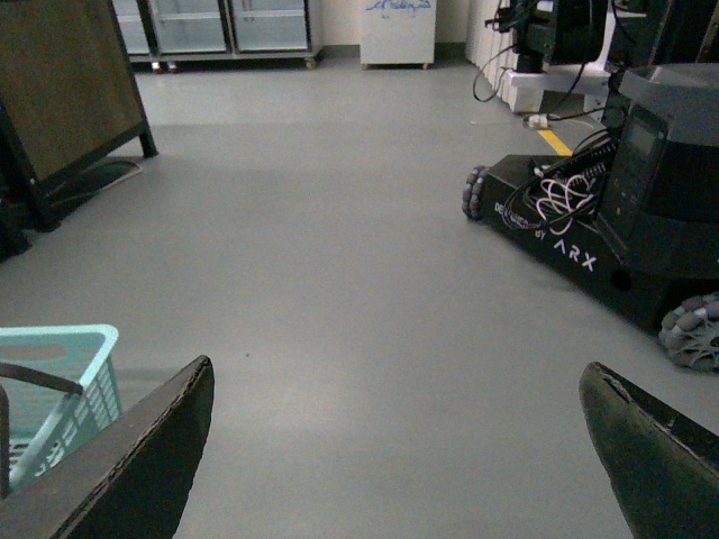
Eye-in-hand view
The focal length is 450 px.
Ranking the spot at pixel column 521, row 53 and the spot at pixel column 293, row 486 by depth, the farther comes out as the spot at pixel column 521, row 53.
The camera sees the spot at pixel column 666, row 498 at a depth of 7.6 cm.
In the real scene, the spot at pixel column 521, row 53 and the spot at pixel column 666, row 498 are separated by 116.8 cm, point to point.
